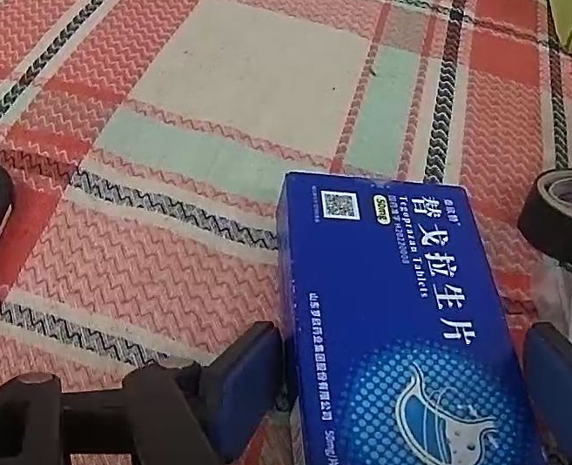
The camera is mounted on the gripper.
Does the camera see pixel (320, 401) from a shorter distance than pixel (131, 144)? Yes or no?
Yes.
How far apart, point to point, are pixel (259, 219) and pixel (484, 438)?
10.1 centimetres.
what depth is pixel (111, 104) at
22.6 centimetres.
What distance is there between pixel (111, 104) and pixel (328, 238)?
10.6 centimetres.
As seen in the photo, which lies farther from the camera: pixel (259, 219) or pixel (484, 438)?
Pixel (259, 219).
Looking at this photo, what's the depth of pixel (94, 189)?
20.1 centimetres.
what is distance between pixel (94, 189) and pixel (131, 144)
2.3 centimetres.
